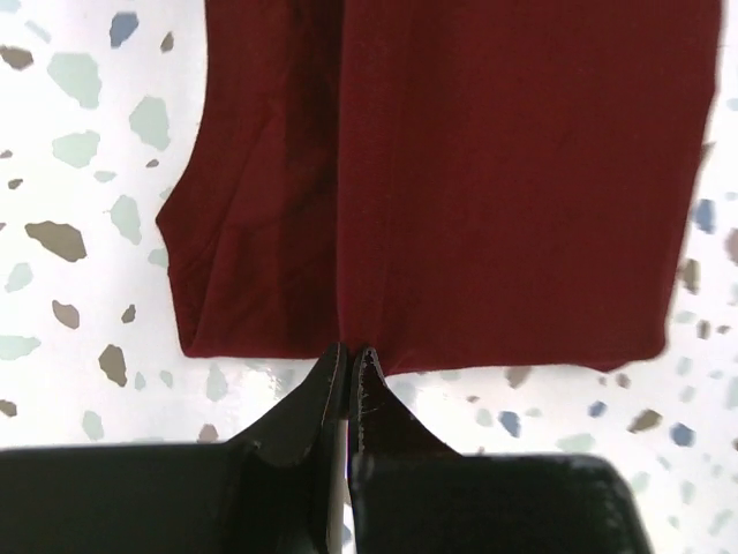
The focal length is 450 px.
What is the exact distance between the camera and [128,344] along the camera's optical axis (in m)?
0.20

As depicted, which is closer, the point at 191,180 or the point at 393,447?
the point at 393,447

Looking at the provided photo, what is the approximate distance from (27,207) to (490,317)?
0.683 feet

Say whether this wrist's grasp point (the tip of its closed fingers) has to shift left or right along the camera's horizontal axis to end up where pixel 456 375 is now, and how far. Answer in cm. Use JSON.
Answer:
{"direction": "right", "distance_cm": 4.8}

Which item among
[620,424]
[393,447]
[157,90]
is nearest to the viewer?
[393,447]

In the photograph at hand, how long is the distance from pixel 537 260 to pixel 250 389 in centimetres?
14.9

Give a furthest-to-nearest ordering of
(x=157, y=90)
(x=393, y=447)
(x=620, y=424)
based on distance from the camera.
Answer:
1. (x=620, y=424)
2. (x=157, y=90)
3. (x=393, y=447)

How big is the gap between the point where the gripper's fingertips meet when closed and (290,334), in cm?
6.4

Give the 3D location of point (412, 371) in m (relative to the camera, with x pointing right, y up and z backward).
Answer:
(0.017, -0.043, -0.215)

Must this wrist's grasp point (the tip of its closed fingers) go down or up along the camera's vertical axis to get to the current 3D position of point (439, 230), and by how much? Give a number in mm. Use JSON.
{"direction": "up", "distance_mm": 47}

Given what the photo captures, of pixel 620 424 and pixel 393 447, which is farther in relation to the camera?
pixel 620 424

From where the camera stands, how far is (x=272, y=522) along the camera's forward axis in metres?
0.05

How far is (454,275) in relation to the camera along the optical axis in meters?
0.21

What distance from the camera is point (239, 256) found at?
195 millimetres

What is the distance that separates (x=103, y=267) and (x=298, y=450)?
16.5 cm

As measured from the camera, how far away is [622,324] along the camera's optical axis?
23.1cm

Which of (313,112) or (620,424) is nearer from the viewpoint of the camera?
(313,112)

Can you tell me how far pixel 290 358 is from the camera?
0.21 m

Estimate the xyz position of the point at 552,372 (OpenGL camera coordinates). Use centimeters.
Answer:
(9.1, -4.7, -23.2)

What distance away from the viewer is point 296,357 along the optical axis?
20.7 cm

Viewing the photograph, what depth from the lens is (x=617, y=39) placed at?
206 millimetres

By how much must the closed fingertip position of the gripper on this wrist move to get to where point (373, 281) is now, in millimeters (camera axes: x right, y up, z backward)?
(7, 24, -52)

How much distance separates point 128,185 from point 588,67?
21.2cm

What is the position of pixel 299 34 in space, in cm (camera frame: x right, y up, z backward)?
(-3.2, 10.2, -18.4)

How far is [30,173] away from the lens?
18.3 centimetres

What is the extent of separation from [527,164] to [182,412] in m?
0.20

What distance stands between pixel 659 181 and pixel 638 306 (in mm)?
64
